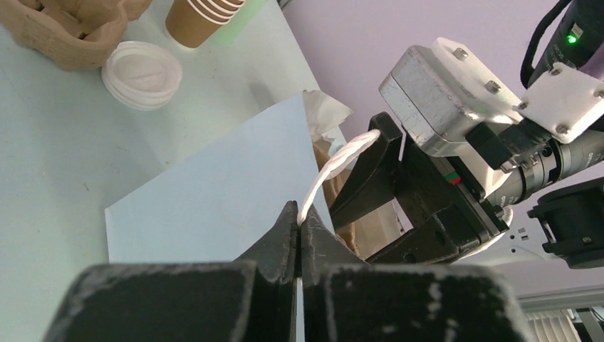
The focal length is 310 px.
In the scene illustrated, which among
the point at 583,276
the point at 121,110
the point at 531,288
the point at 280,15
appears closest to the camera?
the point at 121,110

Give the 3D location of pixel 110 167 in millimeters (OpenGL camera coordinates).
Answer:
(-234, 6, -368)

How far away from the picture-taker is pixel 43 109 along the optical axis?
34.1 cm

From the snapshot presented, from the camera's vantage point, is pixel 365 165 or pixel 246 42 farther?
pixel 246 42

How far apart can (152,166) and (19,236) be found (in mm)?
155

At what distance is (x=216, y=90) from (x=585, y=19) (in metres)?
0.516

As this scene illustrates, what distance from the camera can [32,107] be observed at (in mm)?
333

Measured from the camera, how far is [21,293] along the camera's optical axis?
0.272m

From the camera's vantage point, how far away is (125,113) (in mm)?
409

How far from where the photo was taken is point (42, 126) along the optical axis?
333mm

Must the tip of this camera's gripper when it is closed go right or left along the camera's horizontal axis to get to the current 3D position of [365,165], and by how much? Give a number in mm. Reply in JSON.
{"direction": "right", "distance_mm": 40}

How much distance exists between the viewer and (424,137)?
11.6 cm

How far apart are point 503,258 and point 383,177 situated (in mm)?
337

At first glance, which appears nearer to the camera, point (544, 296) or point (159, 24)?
point (159, 24)

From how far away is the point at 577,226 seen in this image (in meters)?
0.372

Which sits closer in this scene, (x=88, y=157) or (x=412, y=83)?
(x=412, y=83)

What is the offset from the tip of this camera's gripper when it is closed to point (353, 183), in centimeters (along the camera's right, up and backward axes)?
(3.5, 1.0, -5.7)

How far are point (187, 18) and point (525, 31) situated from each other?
67.0cm

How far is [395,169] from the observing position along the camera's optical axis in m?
0.196

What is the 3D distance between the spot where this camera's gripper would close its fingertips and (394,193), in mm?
101

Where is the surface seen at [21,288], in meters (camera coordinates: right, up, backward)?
(-0.253, -0.105, -0.273)

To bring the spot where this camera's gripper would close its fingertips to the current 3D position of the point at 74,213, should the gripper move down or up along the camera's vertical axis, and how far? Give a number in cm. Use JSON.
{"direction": "down", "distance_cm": 2.6}

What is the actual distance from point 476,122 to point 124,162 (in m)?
0.397

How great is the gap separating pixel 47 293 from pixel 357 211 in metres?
0.297

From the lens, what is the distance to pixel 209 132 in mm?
503

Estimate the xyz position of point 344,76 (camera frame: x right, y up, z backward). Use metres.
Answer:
(0.118, 0.276, -0.884)

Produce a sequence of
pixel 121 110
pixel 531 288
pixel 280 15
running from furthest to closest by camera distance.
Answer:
pixel 280 15, pixel 531 288, pixel 121 110
